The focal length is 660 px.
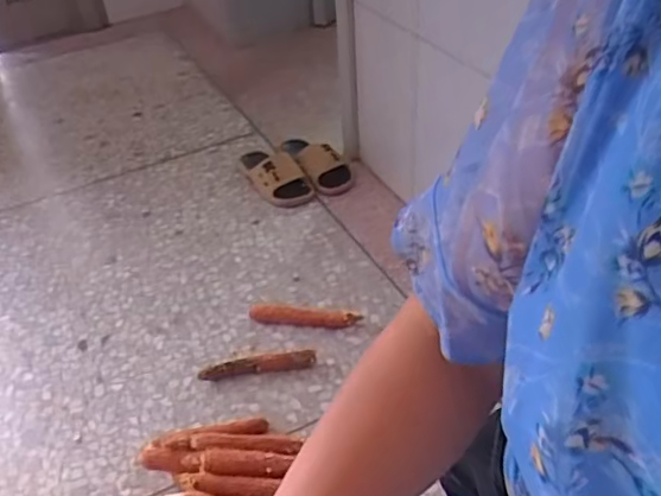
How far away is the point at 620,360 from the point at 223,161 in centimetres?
163.2

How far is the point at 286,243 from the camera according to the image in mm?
1473

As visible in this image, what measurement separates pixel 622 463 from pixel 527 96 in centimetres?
13.6

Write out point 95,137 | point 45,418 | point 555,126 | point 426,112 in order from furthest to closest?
1. point 95,137
2. point 426,112
3. point 45,418
4. point 555,126

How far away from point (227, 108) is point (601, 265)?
1889mm

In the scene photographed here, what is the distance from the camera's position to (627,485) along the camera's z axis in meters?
0.23

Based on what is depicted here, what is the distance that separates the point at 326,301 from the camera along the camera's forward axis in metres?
1.32

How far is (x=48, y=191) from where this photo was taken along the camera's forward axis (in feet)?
5.75

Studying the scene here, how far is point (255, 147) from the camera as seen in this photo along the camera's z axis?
1.80 m

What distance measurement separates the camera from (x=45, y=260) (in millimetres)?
1509

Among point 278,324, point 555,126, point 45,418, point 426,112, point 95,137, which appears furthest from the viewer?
point 95,137

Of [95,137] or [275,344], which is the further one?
[95,137]

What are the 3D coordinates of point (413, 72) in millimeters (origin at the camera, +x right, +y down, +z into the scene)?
(170, -360, 1372)

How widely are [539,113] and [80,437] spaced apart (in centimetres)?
106.0

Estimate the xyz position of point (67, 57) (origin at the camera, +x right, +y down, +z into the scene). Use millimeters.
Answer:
(-1034, -747, 2564)

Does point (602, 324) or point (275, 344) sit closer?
point (602, 324)

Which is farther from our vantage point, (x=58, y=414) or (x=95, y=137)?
(x=95, y=137)

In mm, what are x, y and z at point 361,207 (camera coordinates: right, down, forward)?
(72, -96, 1565)

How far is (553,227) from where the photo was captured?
9.55 inches

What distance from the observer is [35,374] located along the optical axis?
1228 mm

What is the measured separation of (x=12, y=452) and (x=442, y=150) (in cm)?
104.5

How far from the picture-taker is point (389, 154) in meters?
1.48

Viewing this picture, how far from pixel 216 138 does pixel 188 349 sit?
0.80 m
